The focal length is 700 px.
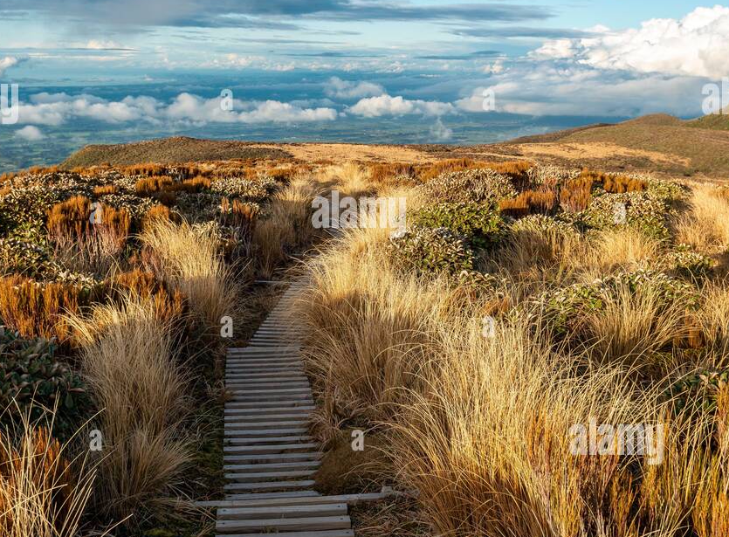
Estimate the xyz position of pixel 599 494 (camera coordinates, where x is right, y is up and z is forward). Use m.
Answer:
(1.27, -1.22, 3.84)

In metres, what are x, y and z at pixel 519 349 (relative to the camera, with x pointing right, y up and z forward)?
(1.13, -0.59, 5.16)

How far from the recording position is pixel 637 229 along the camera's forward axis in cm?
1262

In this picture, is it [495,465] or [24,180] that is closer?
[495,465]

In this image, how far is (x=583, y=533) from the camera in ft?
10.6

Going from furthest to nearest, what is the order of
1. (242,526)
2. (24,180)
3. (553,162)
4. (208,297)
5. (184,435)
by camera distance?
(553,162), (24,180), (208,297), (184,435), (242,526)

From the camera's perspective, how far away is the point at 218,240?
10951 mm

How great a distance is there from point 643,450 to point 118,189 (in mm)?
13114

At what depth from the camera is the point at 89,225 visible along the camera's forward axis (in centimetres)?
1129

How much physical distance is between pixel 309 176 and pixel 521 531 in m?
21.0

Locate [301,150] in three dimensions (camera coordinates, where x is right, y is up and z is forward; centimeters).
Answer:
(-394, 738, 4377)

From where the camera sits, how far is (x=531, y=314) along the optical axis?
6.55m

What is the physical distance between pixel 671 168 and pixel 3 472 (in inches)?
1693

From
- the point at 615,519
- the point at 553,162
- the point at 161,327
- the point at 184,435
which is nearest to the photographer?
the point at 615,519

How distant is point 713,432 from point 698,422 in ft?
0.35

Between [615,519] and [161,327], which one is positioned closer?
[615,519]

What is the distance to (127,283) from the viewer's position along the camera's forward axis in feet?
25.6

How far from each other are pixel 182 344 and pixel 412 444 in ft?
10.8

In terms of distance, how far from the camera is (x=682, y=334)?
6817mm

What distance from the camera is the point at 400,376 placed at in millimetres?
6250

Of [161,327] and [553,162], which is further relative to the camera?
[553,162]

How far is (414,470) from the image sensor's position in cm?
480

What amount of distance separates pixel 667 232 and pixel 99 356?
35.3 ft
